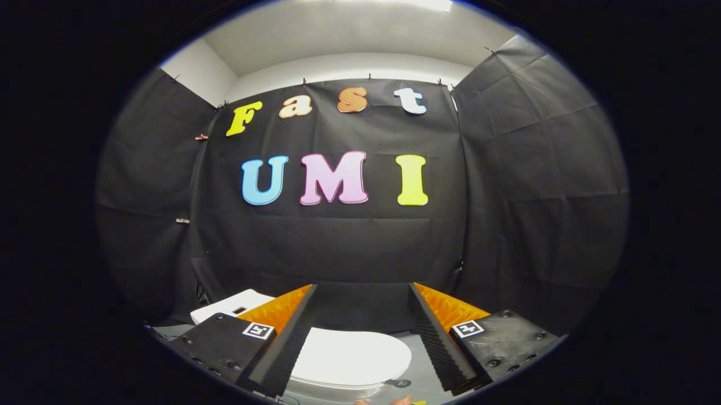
**From this vantage point, how far off is the spot at (297,206) in centimetres?**
93.2

**please estimate depth for the spot at (392,156)
(Unit: centimetres)**
94.9

**What's the camera depth reading for the spot at (404,126) in centimetres?**
96.8

**How far is the spot at (320,251) from me, looking through this camera in centimetres?**
91.3

**How far does the spot at (369,283) lie from the point of view of this shot in centimetres?**
89.7

**What's the camera's distance to the spot at (401,158) in centimetres?**
94.7

